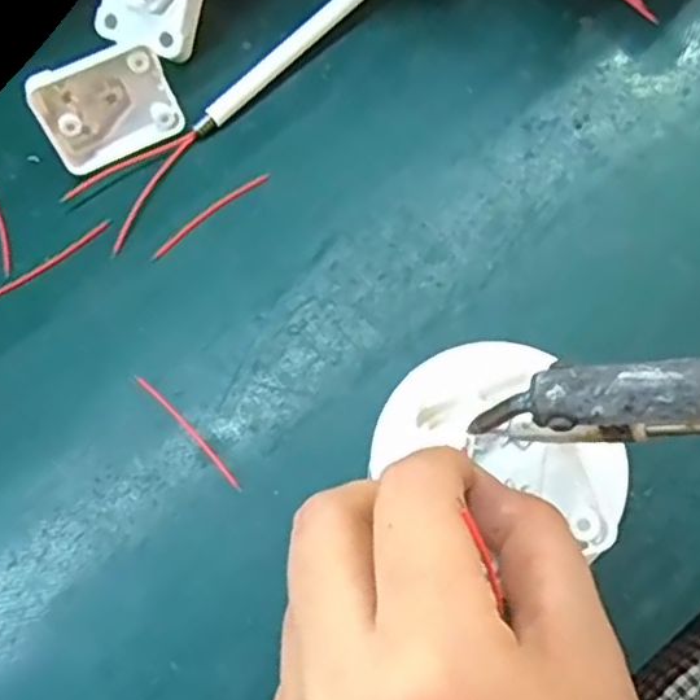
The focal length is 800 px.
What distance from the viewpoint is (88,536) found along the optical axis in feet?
0.885

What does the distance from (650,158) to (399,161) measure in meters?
0.096

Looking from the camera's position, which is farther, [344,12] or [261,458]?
[344,12]

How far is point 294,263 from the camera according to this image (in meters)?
0.298

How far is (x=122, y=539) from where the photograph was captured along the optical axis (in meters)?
0.269

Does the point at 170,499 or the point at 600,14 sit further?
the point at 600,14

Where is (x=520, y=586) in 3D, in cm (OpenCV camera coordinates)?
(3.7, 5.1, 17.3)

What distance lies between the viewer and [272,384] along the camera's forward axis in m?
0.285

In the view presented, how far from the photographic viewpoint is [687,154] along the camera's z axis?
308mm

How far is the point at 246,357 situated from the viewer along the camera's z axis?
289 millimetres

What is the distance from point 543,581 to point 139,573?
15.0 centimetres

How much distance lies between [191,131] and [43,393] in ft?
0.374

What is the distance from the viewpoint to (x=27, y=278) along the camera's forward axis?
0.975ft

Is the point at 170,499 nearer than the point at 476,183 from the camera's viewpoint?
Yes

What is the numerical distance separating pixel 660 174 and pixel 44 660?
0.919ft

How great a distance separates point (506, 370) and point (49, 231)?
7.36 inches

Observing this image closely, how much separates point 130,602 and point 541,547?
0.493 feet

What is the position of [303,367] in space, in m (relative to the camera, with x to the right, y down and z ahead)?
(-0.017, 0.006, 0.287)

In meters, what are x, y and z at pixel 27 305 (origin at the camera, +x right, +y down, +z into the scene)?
(-0.119, -0.017, 0.295)

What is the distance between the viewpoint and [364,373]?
0.286 meters

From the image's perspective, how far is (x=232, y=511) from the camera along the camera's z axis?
0.272m

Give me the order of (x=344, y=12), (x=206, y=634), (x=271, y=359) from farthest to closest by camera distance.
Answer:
(x=344, y=12) > (x=271, y=359) > (x=206, y=634)

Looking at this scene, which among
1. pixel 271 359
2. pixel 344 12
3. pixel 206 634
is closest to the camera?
pixel 206 634
